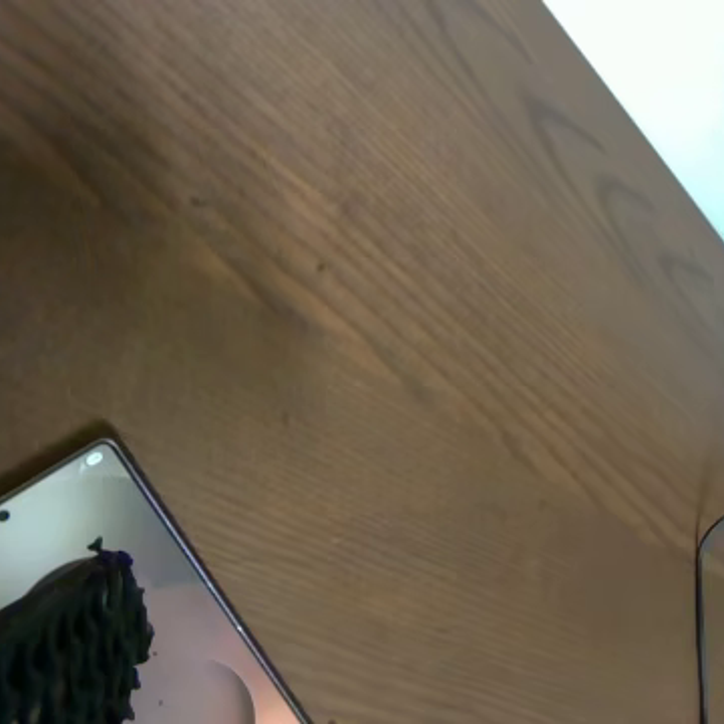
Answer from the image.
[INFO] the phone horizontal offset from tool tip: 3.8 inches to the left
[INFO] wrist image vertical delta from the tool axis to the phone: 5.6 inches down
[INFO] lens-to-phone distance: 9.6 inches
